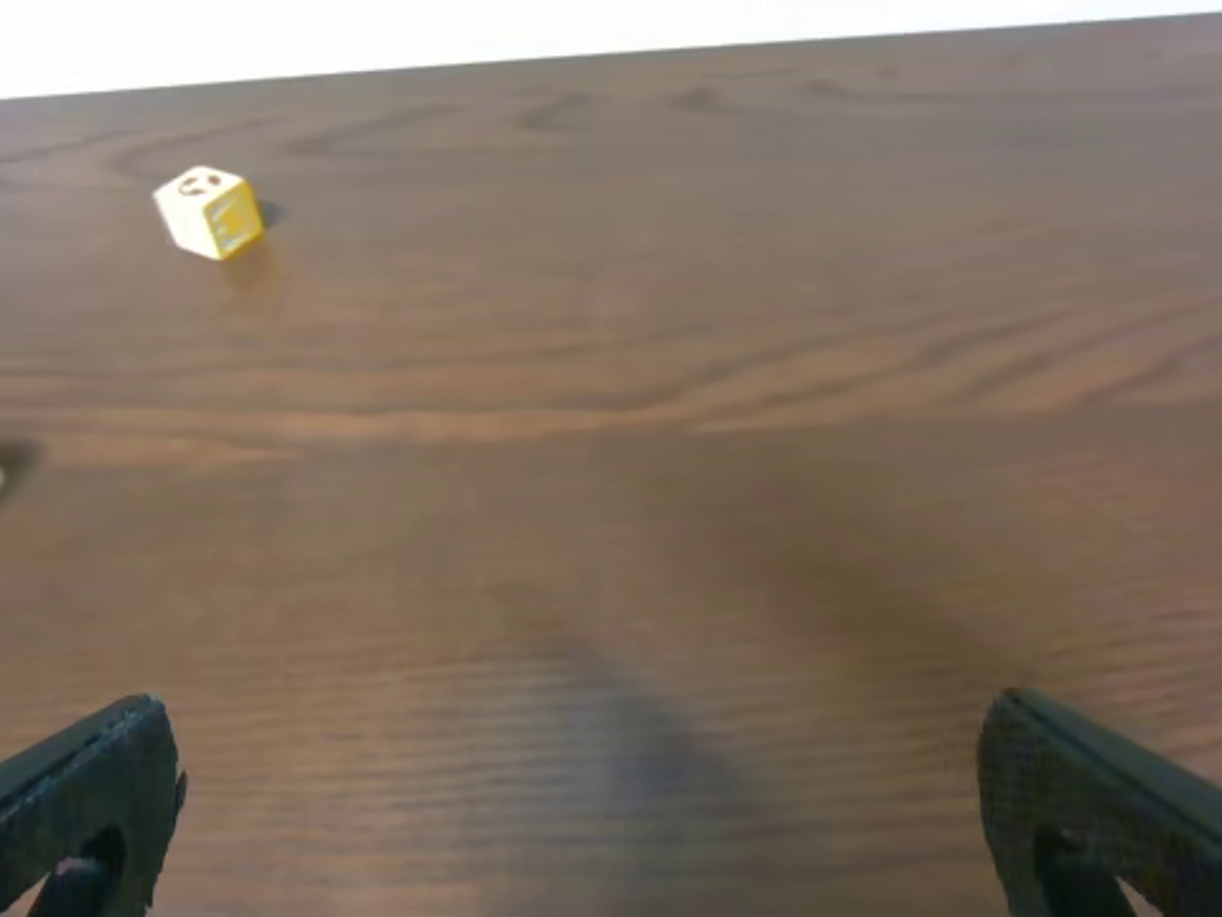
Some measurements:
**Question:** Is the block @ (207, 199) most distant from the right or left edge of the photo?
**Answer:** right

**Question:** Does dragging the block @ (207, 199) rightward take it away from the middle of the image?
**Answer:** no

